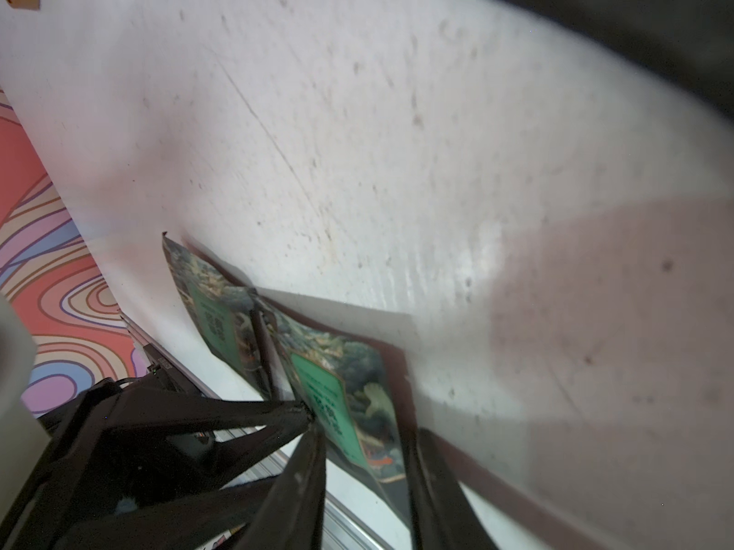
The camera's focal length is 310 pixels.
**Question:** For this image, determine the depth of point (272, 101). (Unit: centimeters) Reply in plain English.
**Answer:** The estimated depth of point (272, 101) from the camera is 8.1 centimeters.

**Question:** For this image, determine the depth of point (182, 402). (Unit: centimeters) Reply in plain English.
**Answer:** The estimated depth of point (182, 402) from the camera is 13.7 centimeters.

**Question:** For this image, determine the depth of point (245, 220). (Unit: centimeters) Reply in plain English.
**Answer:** The estimated depth of point (245, 220) from the camera is 11.7 centimeters.

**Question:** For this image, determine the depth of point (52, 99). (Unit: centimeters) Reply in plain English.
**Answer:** The estimated depth of point (52, 99) from the camera is 25.7 centimeters.

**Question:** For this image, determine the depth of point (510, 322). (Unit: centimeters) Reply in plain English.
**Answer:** The estimated depth of point (510, 322) from the camera is 6.2 centimeters.

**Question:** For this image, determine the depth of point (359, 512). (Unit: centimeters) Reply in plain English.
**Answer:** The estimated depth of point (359, 512) from the camera is 16.0 centimeters.

